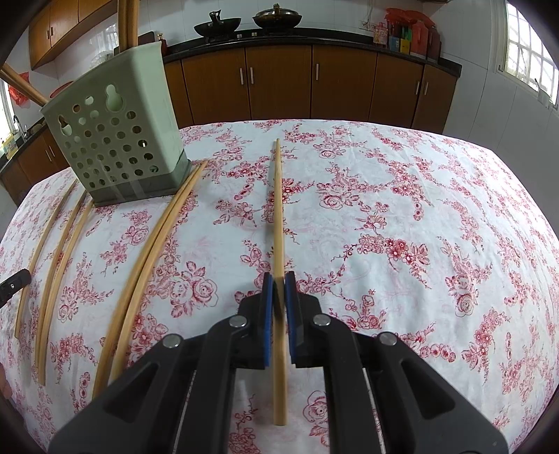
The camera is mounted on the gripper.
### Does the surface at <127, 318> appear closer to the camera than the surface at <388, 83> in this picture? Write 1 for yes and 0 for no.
1

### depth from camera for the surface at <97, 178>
About 15.9 cm.

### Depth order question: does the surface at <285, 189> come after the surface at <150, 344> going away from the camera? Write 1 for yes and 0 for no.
1

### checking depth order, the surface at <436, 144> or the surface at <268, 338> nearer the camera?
Going with the surface at <268, 338>.

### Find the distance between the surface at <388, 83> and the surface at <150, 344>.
Somewhere around 156.6 cm.

